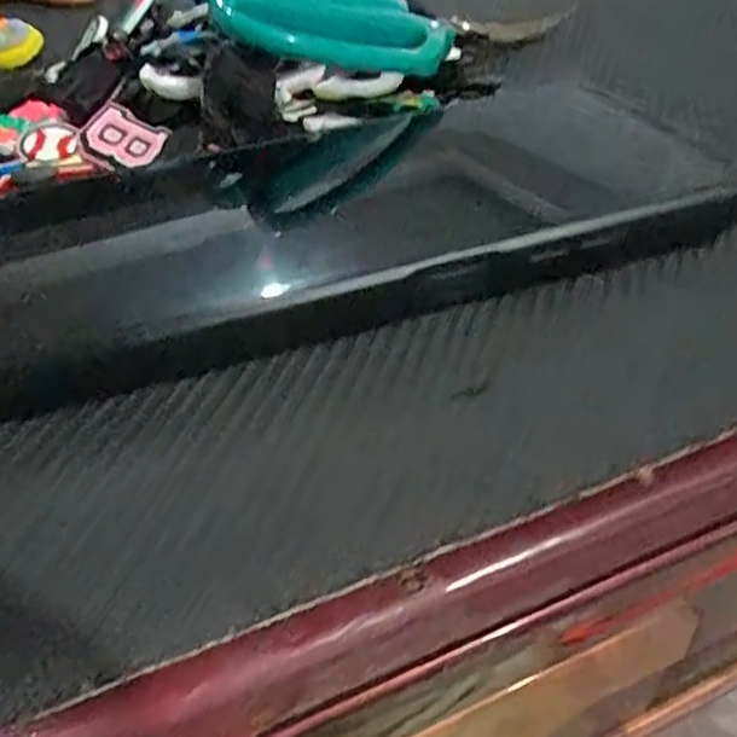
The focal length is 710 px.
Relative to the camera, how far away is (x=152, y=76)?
0.669 feet

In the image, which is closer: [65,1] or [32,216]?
[32,216]

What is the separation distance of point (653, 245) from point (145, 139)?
0.443 feet

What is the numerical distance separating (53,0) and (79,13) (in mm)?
20

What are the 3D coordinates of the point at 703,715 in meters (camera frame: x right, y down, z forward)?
(0.386, 0.400, 0.822)

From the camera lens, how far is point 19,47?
11.31 inches

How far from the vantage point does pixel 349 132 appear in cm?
19.4

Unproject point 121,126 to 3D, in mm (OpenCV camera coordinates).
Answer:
(-68, -67, 198)

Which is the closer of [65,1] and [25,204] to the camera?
[25,204]

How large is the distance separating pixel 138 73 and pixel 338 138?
63mm

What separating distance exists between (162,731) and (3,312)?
0.494ft

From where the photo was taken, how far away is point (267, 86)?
20.0 cm

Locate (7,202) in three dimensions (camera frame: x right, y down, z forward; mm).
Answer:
(-99, -45, 195)

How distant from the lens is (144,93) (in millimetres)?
205

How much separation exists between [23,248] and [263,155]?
7.3 centimetres

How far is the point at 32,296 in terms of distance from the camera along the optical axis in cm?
20.4

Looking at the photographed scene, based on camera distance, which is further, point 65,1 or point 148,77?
point 65,1

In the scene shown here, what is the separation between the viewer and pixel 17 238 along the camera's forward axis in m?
0.20

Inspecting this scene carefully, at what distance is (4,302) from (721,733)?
2.919ft

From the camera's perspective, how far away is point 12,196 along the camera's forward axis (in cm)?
19.5

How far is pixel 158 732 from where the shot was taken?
0.09 m
